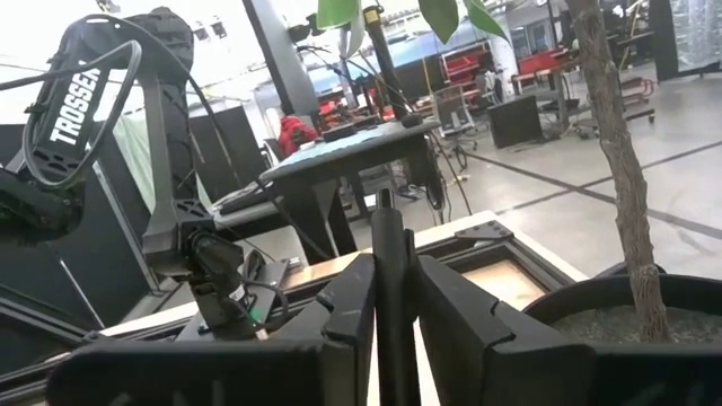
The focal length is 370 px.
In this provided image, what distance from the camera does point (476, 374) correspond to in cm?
6.5

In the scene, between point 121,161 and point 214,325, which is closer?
point 214,325

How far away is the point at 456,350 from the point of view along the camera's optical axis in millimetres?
75

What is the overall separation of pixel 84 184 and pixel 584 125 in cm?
449.9

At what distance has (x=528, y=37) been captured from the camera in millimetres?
4179

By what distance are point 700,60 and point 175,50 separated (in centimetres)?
571.1

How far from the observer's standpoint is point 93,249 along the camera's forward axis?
2925mm

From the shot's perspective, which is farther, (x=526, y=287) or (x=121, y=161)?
(x=121, y=161)

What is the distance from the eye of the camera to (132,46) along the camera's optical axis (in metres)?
0.38

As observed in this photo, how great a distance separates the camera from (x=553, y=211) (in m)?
2.50

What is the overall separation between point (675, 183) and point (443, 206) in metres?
2.20

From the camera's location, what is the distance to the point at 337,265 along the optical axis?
577 millimetres

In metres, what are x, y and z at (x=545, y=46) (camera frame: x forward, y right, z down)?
(4.163, 2.091, -1.821)

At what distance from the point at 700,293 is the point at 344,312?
189 millimetres

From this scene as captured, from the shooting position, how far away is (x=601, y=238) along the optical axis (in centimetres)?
199.3

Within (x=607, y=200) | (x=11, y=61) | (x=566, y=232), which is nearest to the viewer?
(x=566, y=232)

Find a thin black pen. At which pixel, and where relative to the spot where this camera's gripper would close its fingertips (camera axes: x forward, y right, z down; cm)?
[386,241], offset (0.2, -0.4, -0.7)

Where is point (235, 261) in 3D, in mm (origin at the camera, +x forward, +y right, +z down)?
(450, -158, 69)
